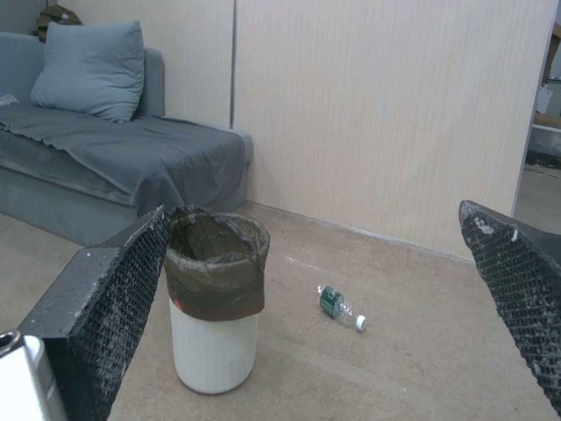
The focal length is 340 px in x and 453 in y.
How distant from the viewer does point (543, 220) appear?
213.4 centimetres

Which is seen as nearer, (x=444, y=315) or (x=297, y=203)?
(x=444, y=315)

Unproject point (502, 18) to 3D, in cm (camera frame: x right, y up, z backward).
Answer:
(83.7, 54.4, -128.0)

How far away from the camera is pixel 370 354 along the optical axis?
95.2 cm

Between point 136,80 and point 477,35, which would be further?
point 136,80

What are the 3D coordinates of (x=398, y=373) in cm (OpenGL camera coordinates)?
(30.8, -32.0, -89.9)

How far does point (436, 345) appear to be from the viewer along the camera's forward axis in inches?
39.70

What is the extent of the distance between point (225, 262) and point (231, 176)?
0.962 m

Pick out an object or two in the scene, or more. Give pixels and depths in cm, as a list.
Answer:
- trash bin [215, 298]: 69.3 cm

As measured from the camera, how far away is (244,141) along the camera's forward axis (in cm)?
172.1

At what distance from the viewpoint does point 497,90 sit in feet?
4.376

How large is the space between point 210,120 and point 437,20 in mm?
1152

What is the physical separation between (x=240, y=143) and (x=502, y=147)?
1.129 meters

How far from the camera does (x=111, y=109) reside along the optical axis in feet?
5.503

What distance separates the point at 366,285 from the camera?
1.257 metres

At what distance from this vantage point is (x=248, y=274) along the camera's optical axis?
710 millimetres

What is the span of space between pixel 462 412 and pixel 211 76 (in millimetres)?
1563
